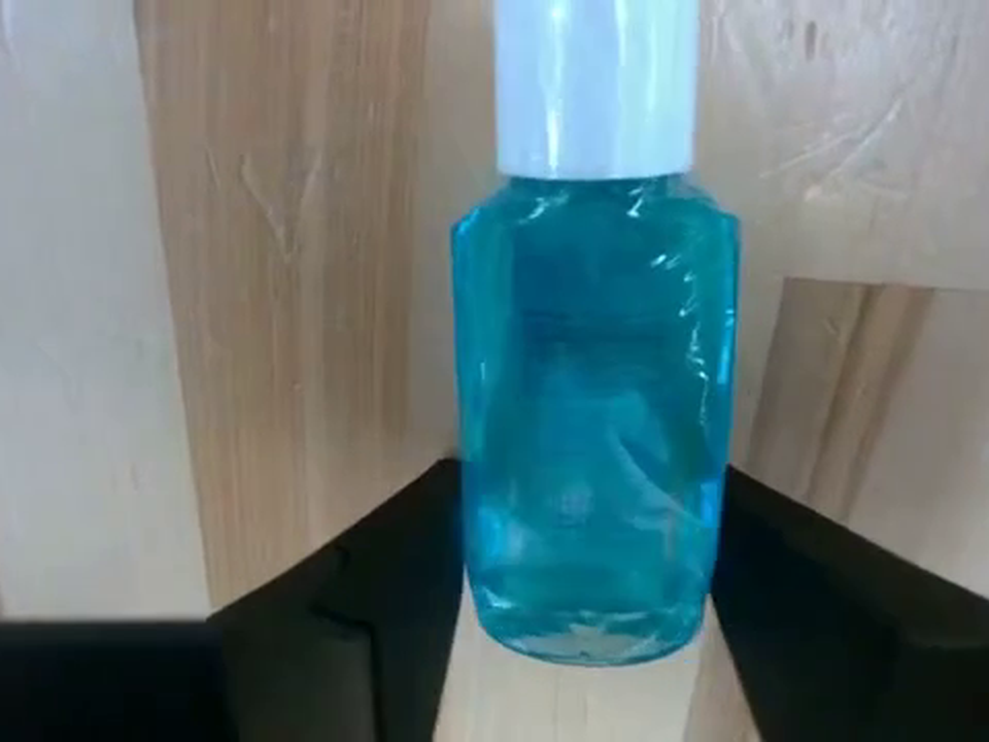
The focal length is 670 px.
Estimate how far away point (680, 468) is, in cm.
7.8
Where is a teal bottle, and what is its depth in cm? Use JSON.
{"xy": [594, 250], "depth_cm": 7.2}
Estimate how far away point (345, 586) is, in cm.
6.5
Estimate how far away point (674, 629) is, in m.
0.08
